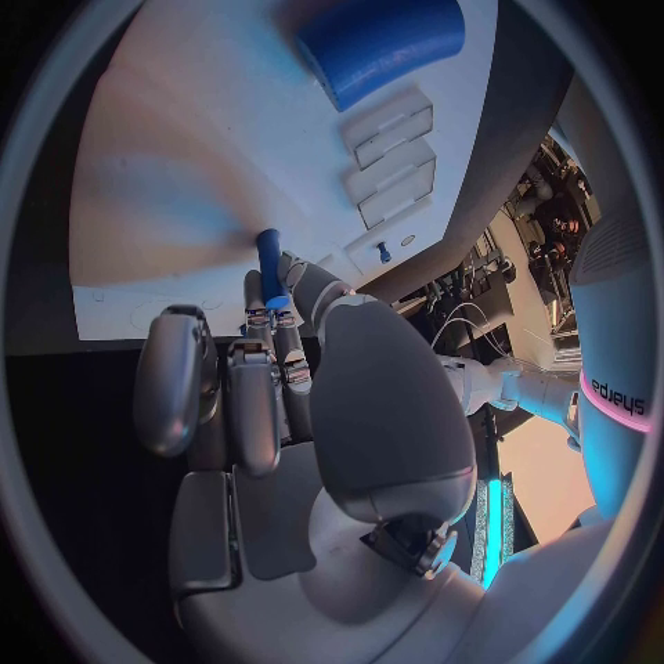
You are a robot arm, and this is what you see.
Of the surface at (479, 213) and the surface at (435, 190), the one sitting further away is the surface at (479, 213).
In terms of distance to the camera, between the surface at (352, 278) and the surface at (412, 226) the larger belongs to the surface at (352, 278).
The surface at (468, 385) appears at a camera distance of 30.7 centimeters.
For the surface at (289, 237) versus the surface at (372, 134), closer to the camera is the surface at (372, 134).
